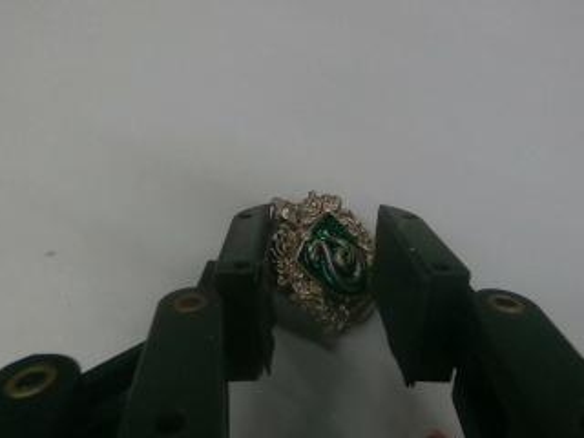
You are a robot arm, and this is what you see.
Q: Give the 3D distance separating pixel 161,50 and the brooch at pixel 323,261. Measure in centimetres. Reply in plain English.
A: Pixel 161,50 and the brooch at pixel 323,261 are 12.0 cm apart.
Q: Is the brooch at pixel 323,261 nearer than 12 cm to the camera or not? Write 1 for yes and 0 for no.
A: 1
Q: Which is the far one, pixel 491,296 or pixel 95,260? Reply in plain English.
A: Between pixel 491,296 and pixel 95,260, the one lying at greater depth is pixel 95,260.
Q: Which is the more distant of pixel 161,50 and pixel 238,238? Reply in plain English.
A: Of pixel 161,50 and pixel 238,238, the camera is farther from pixel 161,50.
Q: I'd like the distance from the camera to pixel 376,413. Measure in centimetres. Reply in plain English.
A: The range from the camera to pixel 376,413 is 10.1 cm.
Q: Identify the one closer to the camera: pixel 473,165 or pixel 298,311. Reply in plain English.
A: Looking at pixel 473,165 and pixel 298,311, the camera sits closer to pixel 298,311.
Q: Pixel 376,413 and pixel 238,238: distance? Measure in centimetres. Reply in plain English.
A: distance from pixel 376,413 to pixel 238,238 is roughly 5.9 cm
